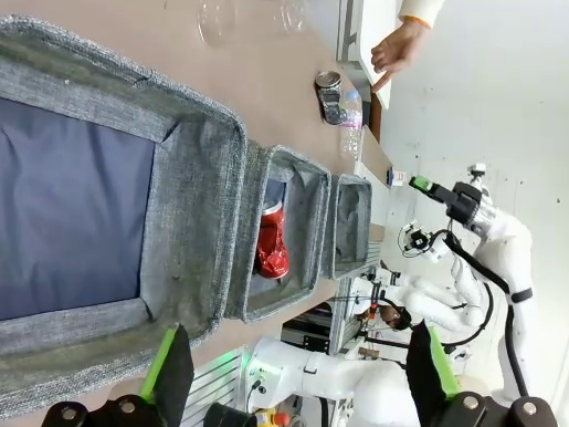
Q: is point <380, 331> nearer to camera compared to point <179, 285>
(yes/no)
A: no
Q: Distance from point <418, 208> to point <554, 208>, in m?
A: 1.33 meters
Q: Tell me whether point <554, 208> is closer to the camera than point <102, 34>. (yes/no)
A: no
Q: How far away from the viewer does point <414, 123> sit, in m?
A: 3.75 meters
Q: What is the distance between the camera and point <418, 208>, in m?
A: 3.65 meters
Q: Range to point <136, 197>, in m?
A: 0.37 meters
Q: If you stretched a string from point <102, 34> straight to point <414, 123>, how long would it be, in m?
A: 3.81 meters
